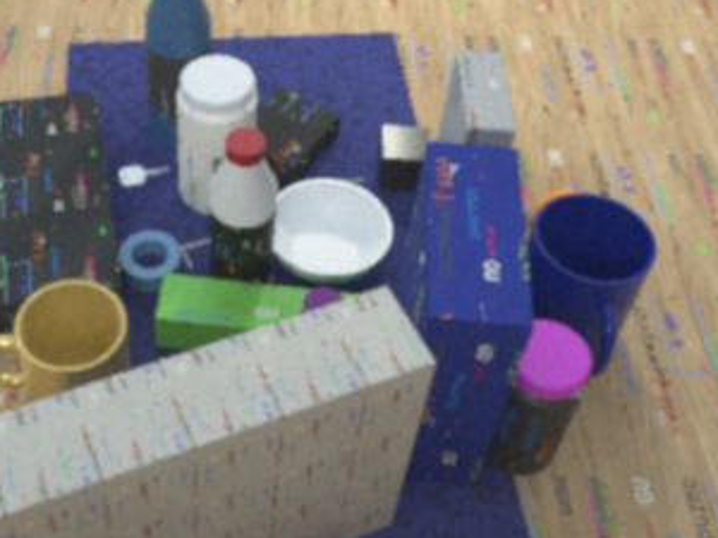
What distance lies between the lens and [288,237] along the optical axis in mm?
949

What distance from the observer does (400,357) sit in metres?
0.637

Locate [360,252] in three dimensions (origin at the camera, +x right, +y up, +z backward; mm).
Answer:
(0, 15, -950)

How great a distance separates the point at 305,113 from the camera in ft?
3.345

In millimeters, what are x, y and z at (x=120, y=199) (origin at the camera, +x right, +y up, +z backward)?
(-217, 63, -965)

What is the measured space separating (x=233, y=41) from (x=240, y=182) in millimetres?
365

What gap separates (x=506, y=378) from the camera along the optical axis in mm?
717

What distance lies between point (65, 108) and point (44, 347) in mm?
256

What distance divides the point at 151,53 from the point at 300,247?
0.711 ft

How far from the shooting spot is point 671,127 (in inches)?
43.31

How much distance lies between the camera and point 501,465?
82.7 cm

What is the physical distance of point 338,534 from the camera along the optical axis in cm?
77.1

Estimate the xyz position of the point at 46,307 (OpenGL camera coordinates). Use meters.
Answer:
(-0.237, -0.030, -0.800)

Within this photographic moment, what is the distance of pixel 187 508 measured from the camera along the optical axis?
63.6cm

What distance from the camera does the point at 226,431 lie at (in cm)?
59.3

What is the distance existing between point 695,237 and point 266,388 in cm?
53.8
